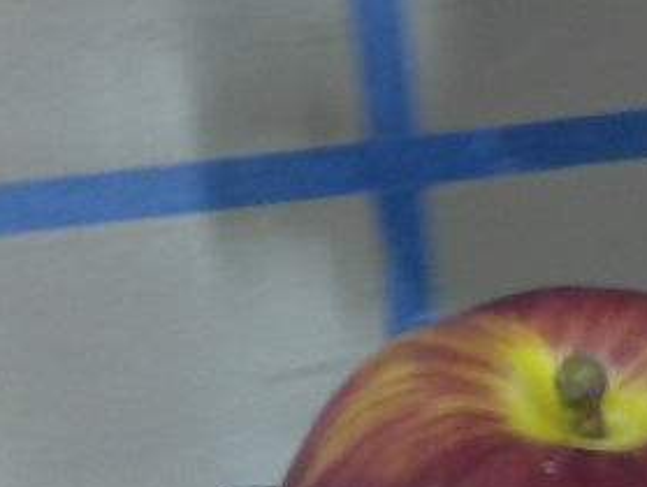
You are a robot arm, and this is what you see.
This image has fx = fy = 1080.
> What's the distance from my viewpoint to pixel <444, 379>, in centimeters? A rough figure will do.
Approx. 14 cm.
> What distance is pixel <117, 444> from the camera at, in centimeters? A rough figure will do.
Approx. 25 cm.
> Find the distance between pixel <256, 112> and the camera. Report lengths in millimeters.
Approx. 221 mm.
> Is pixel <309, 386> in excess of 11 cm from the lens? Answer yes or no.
Yes.
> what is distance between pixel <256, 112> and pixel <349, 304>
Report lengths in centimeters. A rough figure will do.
Approx. 5 cm.
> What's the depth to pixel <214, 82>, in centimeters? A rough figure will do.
Approx. 22 cm.
